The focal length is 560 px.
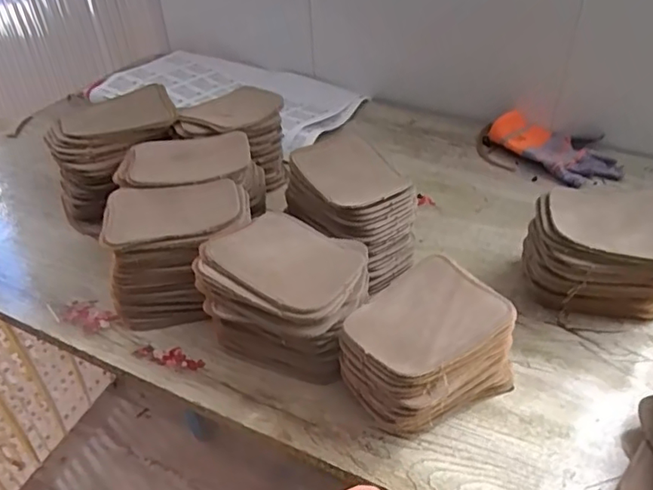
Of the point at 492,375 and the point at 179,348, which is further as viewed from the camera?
the point at 179,348

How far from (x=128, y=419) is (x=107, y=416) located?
42 millimetres

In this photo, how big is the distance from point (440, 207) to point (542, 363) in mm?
267

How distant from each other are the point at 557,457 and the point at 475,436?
0.064m

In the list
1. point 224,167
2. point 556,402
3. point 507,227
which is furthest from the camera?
point 507,227

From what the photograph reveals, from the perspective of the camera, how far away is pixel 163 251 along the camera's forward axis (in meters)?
0.509

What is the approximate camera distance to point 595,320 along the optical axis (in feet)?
1.747

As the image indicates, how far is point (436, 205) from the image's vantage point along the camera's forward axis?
27.77 inches

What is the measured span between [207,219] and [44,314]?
204mm

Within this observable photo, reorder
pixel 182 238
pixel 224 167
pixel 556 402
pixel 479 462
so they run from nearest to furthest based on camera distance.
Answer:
pixel 479 462 → pixel 556 402 → pixel 182 238 → pixel 224 167

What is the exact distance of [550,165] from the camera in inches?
28.95

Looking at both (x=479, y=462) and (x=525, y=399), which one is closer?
(x=479, y=462)

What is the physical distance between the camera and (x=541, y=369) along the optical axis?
1.595 ft

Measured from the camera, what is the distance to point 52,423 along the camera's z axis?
106.5 centimetres

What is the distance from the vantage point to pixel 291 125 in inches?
31.56

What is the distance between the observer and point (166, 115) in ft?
2.163

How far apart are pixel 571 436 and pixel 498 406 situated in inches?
2.39

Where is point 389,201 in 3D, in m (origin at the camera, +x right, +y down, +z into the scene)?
(0.060, -0.041, 0.525)

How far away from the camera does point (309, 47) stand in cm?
108.6

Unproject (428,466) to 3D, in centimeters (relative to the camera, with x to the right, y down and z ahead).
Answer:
(7.8, 17.0, 41.6)

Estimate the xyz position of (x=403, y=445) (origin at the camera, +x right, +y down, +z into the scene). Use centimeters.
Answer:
(6.1, 15.9, 43.2)

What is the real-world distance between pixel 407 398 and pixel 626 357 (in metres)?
0.245
